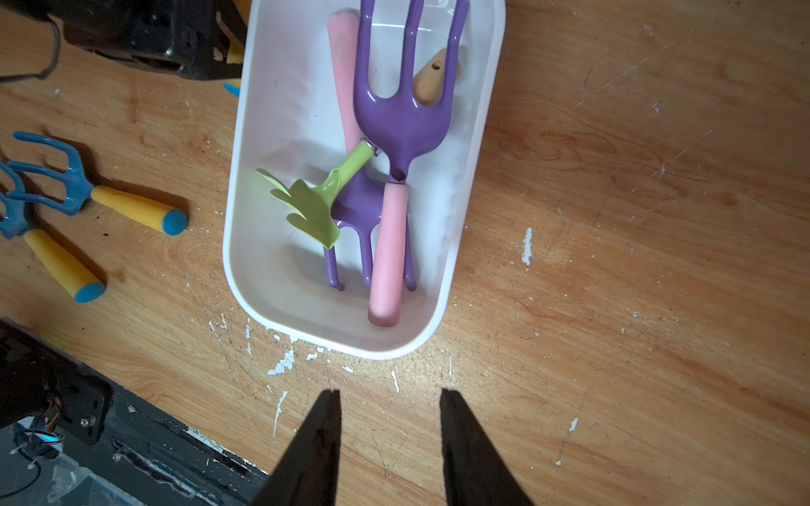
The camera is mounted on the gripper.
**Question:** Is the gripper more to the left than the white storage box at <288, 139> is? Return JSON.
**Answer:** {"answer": false}

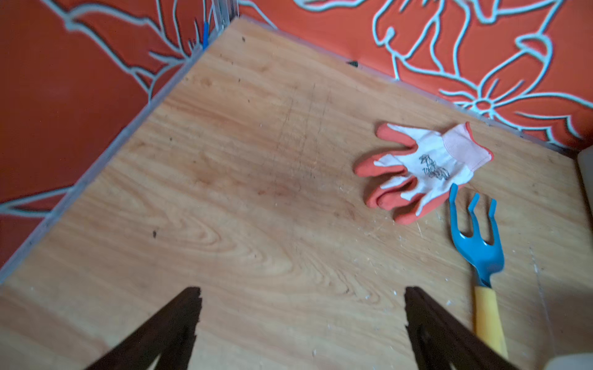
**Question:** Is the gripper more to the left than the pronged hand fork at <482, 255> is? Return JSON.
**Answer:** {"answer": true}

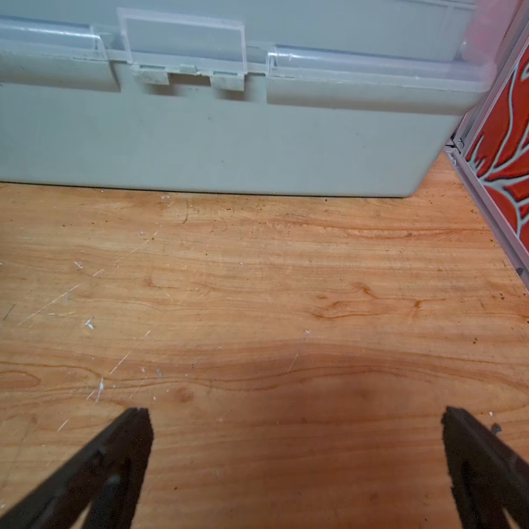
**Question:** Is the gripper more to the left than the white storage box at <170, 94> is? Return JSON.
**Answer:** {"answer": false}

